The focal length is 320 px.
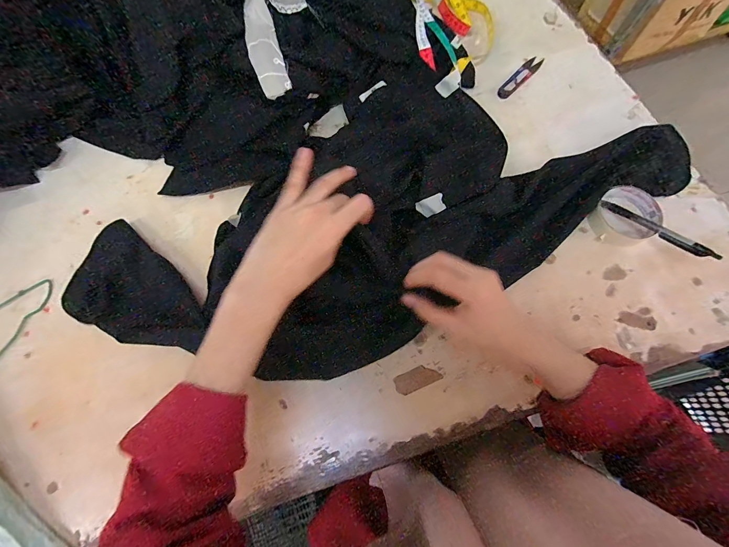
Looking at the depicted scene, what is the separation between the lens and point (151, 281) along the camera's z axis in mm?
416

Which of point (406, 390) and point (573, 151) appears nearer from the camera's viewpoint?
point (406, 390)

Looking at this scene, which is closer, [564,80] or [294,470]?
[294,470]

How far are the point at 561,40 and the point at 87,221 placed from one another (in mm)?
823

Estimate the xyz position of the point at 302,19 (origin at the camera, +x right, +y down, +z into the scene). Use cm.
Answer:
(-9.0, -37.4, 46.5)

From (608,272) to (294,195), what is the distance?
41.4cm

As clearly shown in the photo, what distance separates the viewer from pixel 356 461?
35.8cm

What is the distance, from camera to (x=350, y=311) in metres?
0.404

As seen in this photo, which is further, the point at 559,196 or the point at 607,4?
the point at 607,4

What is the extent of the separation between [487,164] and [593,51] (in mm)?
328

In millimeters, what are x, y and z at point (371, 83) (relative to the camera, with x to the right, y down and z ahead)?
(10, -297, 494)

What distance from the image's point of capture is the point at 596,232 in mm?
436

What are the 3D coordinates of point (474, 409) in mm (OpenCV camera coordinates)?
(129, 159, 370)

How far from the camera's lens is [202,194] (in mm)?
474

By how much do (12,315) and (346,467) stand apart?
0.467m

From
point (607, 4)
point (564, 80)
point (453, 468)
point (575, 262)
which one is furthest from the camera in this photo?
point (607, 4)

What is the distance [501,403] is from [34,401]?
1.848ft

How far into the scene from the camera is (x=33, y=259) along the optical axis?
0.450 m

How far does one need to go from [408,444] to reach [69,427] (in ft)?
1.341

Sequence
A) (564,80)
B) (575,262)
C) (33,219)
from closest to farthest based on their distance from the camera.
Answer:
(575,262)
(33,219)
(564,80)

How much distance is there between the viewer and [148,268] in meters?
0.427

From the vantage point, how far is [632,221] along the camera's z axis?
42.9 centimetres

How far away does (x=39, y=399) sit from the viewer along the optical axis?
15.21 inches
